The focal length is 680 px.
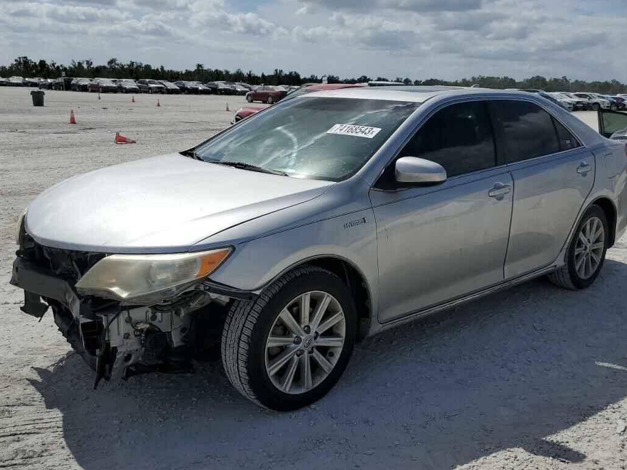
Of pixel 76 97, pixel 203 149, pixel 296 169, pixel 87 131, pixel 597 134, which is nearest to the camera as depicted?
pixel 296 169

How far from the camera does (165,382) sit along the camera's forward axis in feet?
13.5

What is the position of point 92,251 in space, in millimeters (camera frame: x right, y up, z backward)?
(-1104, -83, -3420)

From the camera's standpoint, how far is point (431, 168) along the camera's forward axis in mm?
3971

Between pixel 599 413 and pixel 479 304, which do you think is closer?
pixel 599 413

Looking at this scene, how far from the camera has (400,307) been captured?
4.21m

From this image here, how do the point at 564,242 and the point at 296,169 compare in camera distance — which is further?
the point at 564,242

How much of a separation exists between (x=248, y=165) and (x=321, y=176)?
645 mm

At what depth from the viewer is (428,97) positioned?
4.70m

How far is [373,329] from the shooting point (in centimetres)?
410

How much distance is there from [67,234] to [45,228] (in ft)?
0.79

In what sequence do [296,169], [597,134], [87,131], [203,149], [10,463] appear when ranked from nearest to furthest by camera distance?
1. [10,463]
2. [296,169]
3. [203,149]
4. [597,134]
5. [87,131]

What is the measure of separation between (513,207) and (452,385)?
144cm

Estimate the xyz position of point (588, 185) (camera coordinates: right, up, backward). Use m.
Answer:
(2.27, 0.41, -5.62)

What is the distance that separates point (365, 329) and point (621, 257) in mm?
4226

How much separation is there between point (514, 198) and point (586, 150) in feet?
4.25

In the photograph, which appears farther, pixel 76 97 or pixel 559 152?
pixel 76 97

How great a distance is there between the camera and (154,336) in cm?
349

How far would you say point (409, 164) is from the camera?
396 cm

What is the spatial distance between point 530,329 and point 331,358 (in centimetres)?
194

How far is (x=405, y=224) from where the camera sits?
13.4ft

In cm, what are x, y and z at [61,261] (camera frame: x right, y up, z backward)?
(-139, -15, -377)

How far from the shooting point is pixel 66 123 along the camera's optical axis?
2312 centimetres
